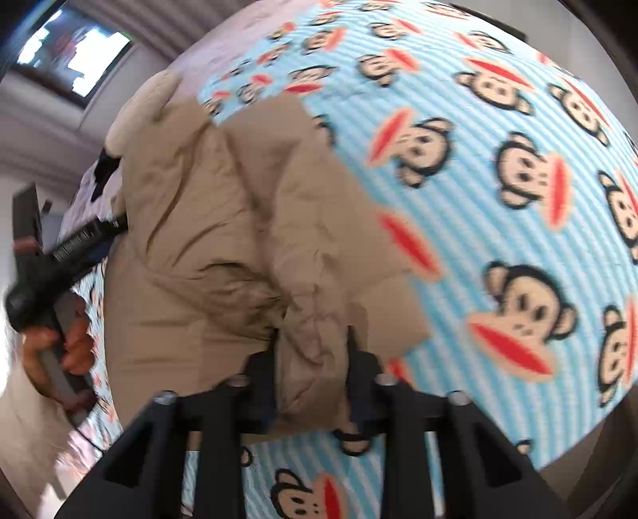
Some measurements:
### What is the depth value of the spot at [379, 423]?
It's 6.2 cm away.

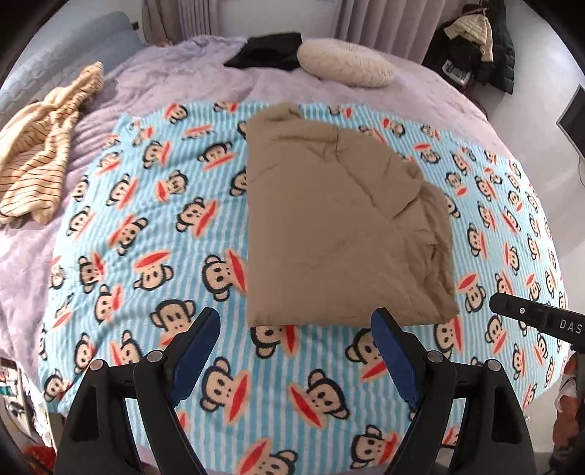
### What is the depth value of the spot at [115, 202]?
It's 34.2 cm away.

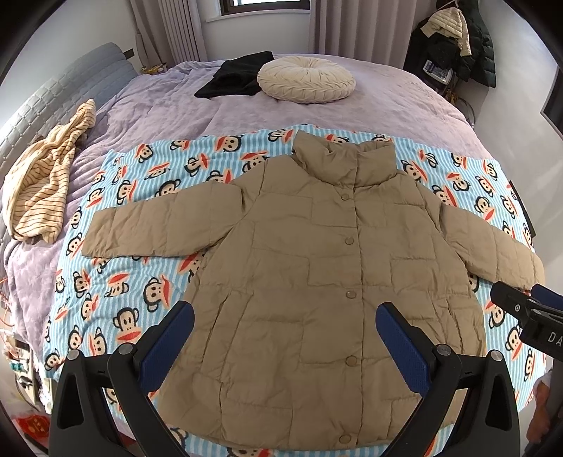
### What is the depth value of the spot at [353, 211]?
It's 40.6 cm away.

